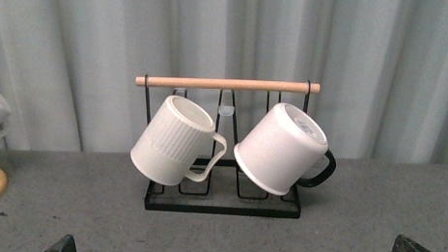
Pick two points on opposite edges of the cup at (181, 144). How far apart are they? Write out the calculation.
True size ≈ 11.4 cm
Edges: (156, 182), (205, 111)
Apparent size = √((205 − 156)² + (182 − 111)²) = 86 px
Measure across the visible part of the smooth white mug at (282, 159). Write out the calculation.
True size ≈ 10.7 cm
Edges: (258, 185), (317, 125)
Apparent size = √((317 − 258)² + (185 − 125)²) = 84 px
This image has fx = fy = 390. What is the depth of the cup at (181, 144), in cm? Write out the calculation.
Depth = focal length × true size / apparent size = 390 × 11.4 / 86 = 51.7 cm
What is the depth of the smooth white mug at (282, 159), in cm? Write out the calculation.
Depth = focal length × true size / apparent size = 390 × 10.7 / 84 = 49.7 cm
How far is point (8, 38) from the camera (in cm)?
57.8
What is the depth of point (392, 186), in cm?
61.6
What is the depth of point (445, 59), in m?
0.594
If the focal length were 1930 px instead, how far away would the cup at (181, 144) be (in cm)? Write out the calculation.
Depth = focal length × true size / apparent size = 1930 × 11.4 / 86 = 255.8 cm
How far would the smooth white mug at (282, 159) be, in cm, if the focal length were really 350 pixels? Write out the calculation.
Depth = focal length × true size / apparent size = 350 × 10.7 / 84 = 44.6 cm
